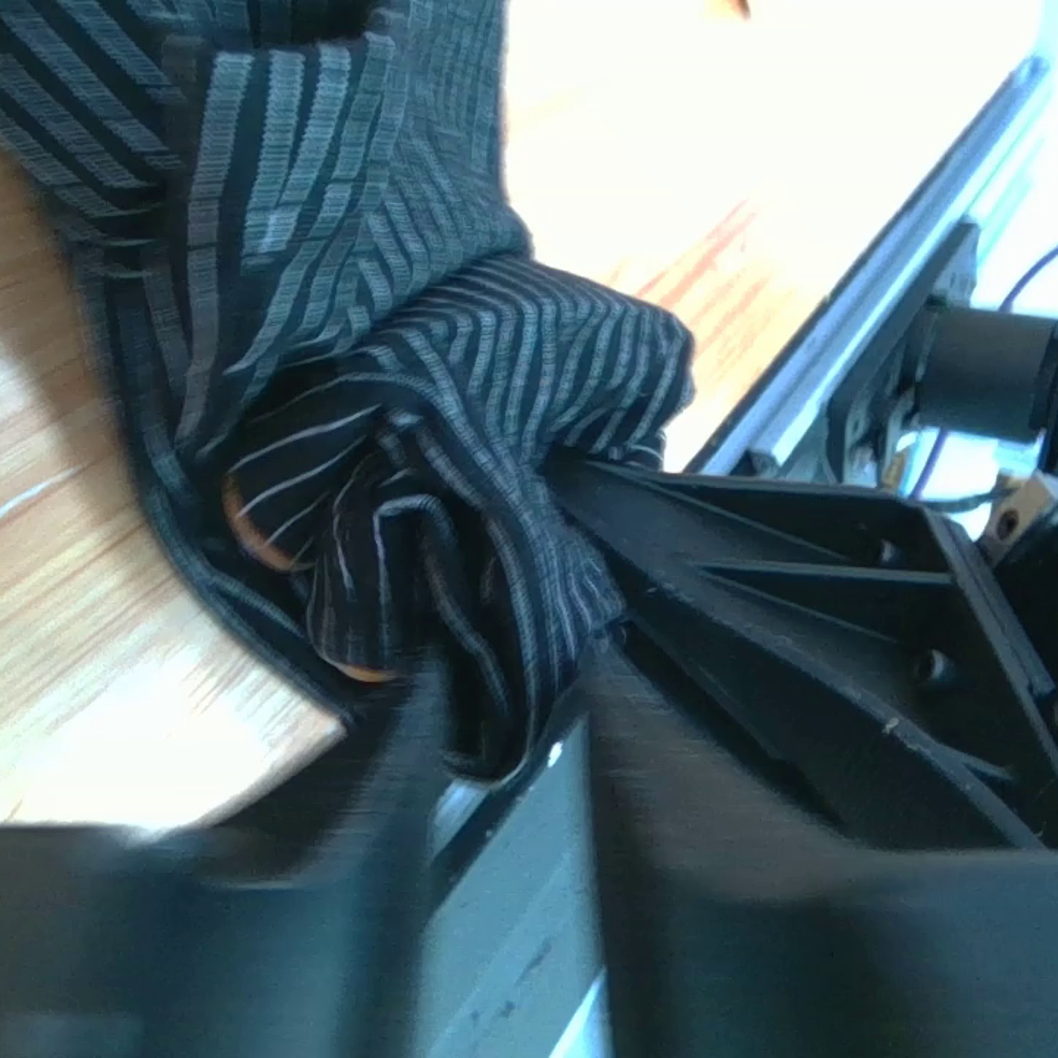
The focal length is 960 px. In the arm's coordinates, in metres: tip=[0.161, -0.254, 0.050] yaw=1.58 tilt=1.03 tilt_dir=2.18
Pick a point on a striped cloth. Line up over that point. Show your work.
Striped cloth: at (357, 365)
Going straight down, the gripper lands at: (308, 585)
Offset right in the picture ≈ -0.008 m (measured parallel to the ground, though from here the point appears right of the landing spot)
Offset up in the picture ≈ 0.045 m
Picture right, in the arm's axes = (cos(yaw), sin(yaw)) = (cos(1.58), sin(1.58)) = (-0.009, 1.000)
Picture up, in the arm's axes = (-sin(yaw), cos(yaw)) = (-1.000, -0.009)
Move = offset right · picture right + offset up · picture up = -0.008 · (-0.009, 1.000) + 0.045 · (-1.000, -0.009) = (-0.045, -0.008) m
New position = tip + move = (0.161, -0.254) + (-0.045, -0.008) = (0.116, -0.262) m
Distance to move = √((-0.045)² + (-0.008)²) = 0.046 m
Lined up to begin with (within 0.02 m)? 0.046 ≥ 0.02, so no
